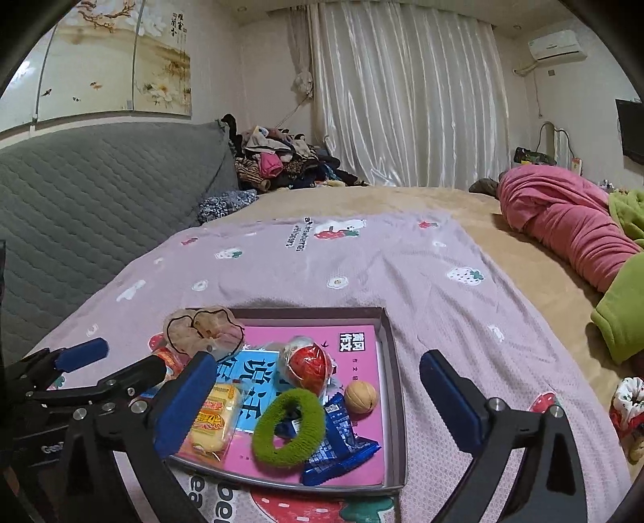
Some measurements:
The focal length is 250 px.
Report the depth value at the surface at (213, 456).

Roughly 16.3 cm

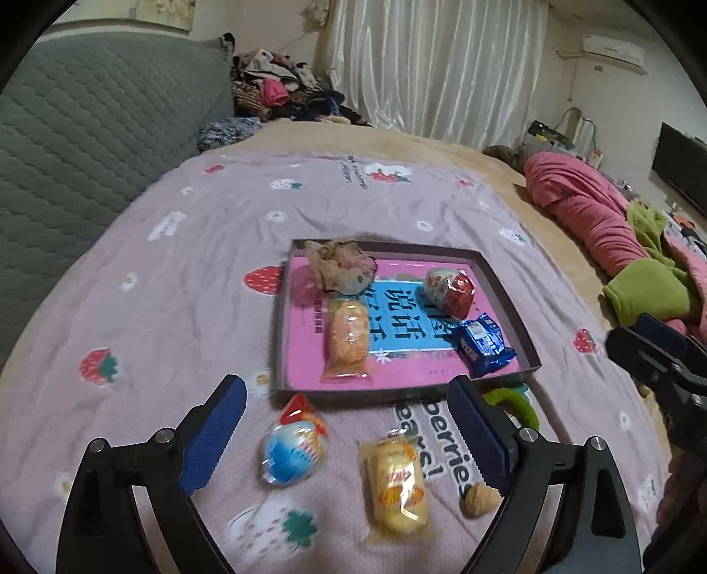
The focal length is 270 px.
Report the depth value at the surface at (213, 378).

Roughly 24.3 cm

